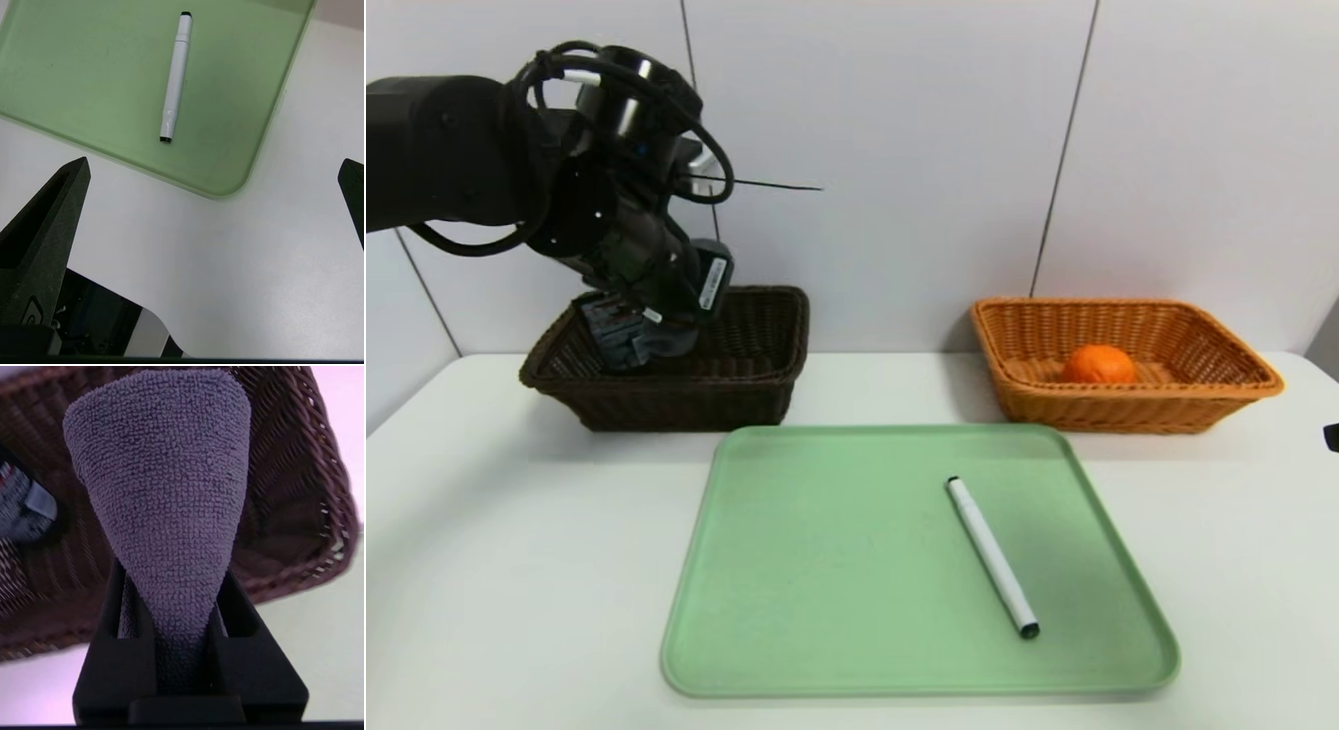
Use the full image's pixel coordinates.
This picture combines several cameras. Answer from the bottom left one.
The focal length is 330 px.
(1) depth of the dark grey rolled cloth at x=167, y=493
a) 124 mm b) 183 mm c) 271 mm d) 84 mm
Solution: d) 84 mm
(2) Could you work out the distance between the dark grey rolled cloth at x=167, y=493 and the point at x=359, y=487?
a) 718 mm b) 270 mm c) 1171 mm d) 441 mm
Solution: b) 270 mm
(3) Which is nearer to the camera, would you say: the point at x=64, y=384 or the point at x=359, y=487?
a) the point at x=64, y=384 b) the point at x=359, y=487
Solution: a) the point at x=64, y=384
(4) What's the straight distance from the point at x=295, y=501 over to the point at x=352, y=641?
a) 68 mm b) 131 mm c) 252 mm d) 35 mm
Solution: b) 131 mm
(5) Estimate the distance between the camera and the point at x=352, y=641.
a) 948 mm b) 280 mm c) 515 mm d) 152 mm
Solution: b) 280 mm
